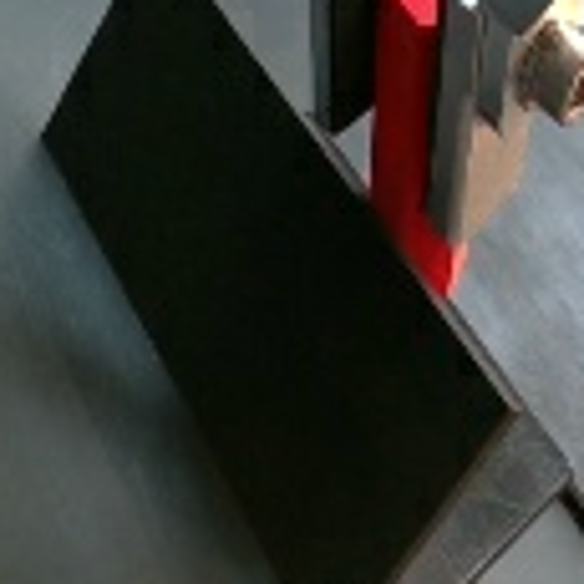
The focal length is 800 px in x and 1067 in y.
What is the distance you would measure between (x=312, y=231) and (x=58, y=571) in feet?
0.219

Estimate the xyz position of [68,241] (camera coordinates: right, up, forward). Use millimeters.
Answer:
(-47, 8, 175)

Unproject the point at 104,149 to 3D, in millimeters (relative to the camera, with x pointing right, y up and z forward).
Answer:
(-43, 24, 187)

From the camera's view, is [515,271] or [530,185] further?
[530,185]

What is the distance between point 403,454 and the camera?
0.454ft

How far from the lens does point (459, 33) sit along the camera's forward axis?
0.112m

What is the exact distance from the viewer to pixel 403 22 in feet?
0.422

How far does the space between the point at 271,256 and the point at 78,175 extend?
5.8 centimetres

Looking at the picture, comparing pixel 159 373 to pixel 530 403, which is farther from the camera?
pixel 530 403

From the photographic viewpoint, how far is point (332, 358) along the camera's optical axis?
5.83 inches

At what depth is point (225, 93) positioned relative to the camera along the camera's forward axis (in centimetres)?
16.9

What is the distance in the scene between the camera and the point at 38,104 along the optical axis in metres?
0.211

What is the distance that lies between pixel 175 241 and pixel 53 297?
0.028 m

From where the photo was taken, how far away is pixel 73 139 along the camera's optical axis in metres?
0.193

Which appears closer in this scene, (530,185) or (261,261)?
(261,261)

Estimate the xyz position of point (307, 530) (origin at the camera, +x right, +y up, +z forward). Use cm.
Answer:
(0.3, -3.3, 14.7)

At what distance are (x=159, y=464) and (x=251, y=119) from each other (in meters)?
0.055

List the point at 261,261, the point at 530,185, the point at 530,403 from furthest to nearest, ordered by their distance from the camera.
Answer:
the point at 530,185 → the point at 530,403 → the point at 261,261

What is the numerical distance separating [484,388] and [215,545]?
0.051m

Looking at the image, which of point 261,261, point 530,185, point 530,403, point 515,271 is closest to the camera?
point 261,261

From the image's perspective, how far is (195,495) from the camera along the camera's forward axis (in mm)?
147

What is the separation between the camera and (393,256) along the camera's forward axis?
144 millimetres

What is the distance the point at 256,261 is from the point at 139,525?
47 mm
